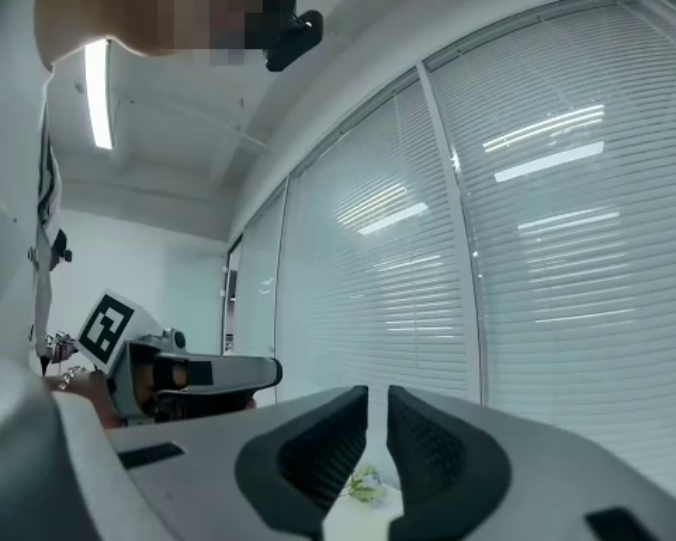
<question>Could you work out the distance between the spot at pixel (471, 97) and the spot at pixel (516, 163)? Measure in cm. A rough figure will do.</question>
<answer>Approx. 33 cm</answer>
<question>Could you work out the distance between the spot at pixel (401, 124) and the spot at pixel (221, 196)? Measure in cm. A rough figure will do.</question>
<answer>Approx. 331 cm</answer>
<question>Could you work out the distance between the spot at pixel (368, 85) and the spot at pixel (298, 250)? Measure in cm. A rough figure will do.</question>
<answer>Approx. 99 cm</answer>
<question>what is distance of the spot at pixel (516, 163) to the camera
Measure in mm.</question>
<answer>Approx. 384 mm</answer>
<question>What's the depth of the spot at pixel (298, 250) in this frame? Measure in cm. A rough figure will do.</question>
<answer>Approx. 116 cm</answer>
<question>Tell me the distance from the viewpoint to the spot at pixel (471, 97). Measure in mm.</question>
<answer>Approx. 502 mm</answer>
